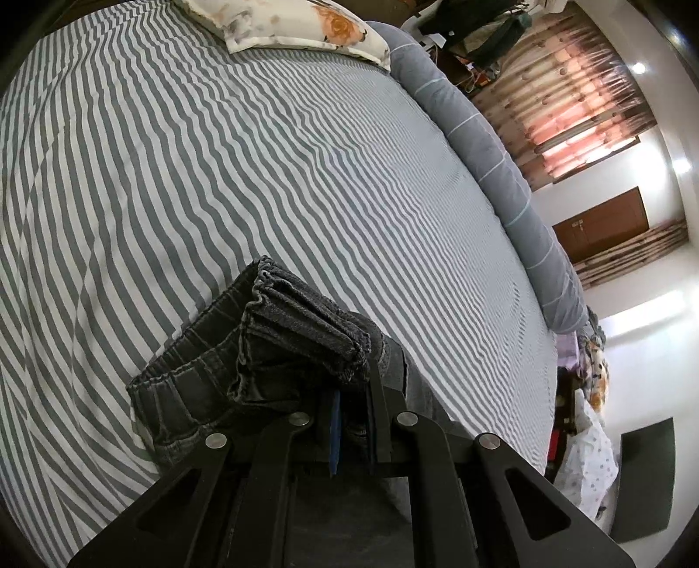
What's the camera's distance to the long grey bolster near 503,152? 31.3 in
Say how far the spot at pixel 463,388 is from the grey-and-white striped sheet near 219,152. 18.3 in
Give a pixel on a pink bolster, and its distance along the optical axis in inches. not visible
